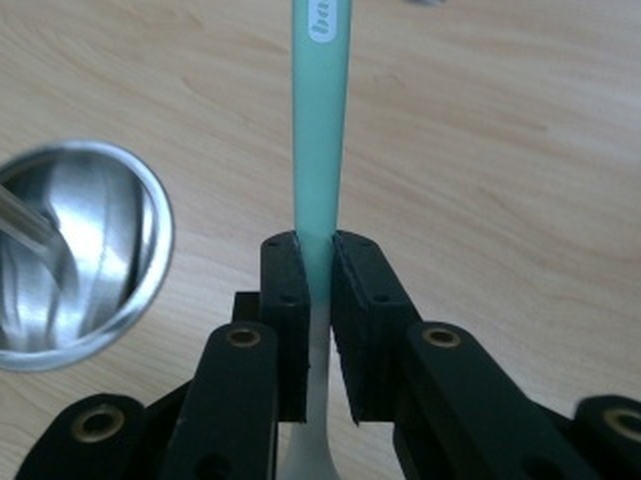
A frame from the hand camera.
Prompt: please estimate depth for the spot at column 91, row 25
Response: The camera is 31.8 cm from the spot at column 91, row 25.

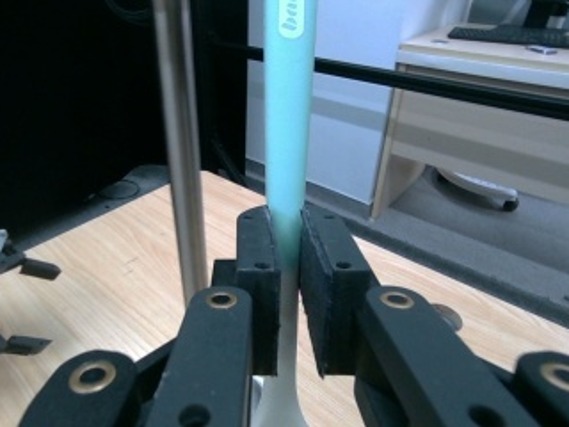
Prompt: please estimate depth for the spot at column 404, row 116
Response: The camera is 151.2 cm from the spot at column 404, row 116.

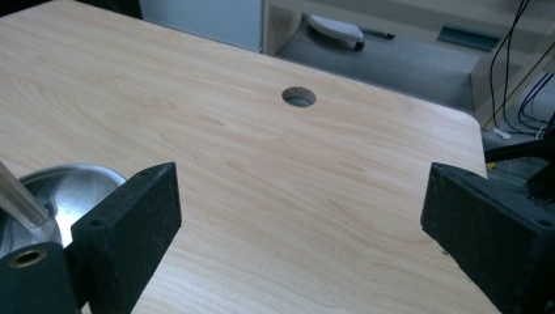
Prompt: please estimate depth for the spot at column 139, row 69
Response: The camera is 42.6 cm from the spot at column 139, row 69.

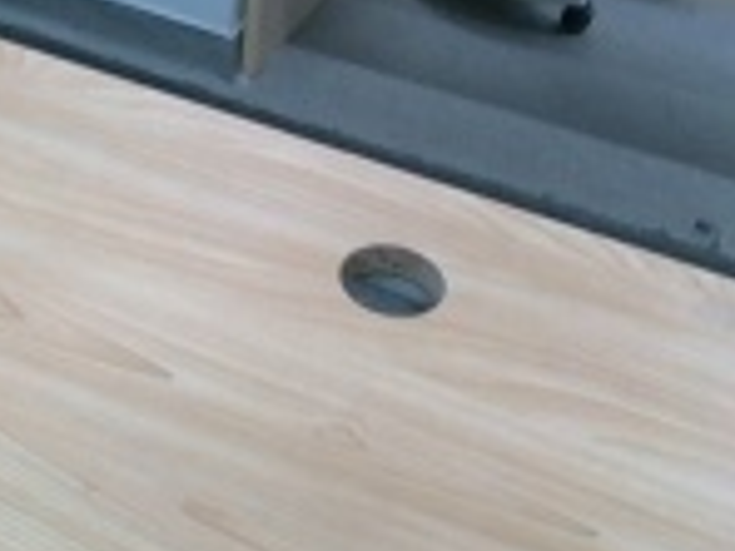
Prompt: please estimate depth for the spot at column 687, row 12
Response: The camera is 208.8 cm from the spot at column 687, row 12.

